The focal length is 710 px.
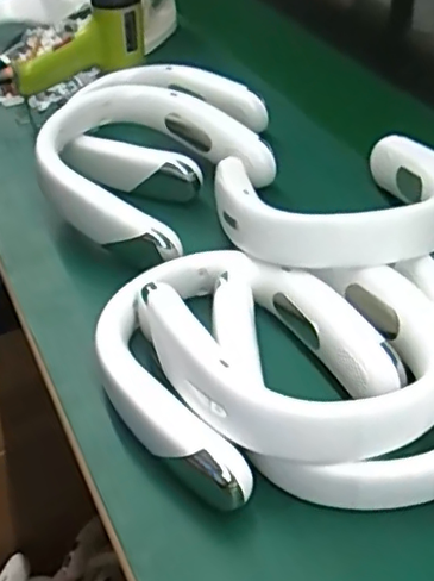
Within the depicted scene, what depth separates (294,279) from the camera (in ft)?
1.880

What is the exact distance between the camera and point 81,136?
735 mm

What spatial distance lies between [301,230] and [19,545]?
0.806 meters

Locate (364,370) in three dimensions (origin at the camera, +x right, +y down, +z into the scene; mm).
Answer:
(104, 57, 517)

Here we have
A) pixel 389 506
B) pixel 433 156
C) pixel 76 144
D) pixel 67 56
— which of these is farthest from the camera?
pixel 67 56

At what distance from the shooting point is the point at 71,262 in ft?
2.178

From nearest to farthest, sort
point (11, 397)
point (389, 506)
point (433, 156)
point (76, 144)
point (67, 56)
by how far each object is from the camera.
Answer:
point (389, 506), point (433, 156), point (76, 144), point (67, 56), point (11, 397)

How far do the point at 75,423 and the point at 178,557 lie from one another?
0.142m

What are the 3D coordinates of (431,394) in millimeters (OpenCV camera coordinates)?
(132, 65, 457)

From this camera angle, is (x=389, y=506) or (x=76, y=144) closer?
(x=389, y=506)

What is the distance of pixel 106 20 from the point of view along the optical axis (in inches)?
30.81

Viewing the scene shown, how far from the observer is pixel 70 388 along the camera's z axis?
22.15 inches

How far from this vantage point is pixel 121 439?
1.693ft

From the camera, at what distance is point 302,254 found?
0.564 meters

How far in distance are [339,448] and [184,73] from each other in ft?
1.660

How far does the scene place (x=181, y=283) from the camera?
1.982ft

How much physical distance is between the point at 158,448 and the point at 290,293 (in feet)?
0.565

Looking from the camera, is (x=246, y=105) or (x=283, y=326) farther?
(x=246, y=105)

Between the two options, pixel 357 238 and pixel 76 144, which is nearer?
pixel 357 238

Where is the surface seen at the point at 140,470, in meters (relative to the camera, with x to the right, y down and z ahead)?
(-0.054, 0.127, 0.497)

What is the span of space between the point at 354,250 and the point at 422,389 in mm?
138

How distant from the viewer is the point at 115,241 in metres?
0.632

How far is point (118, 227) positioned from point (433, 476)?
328mm
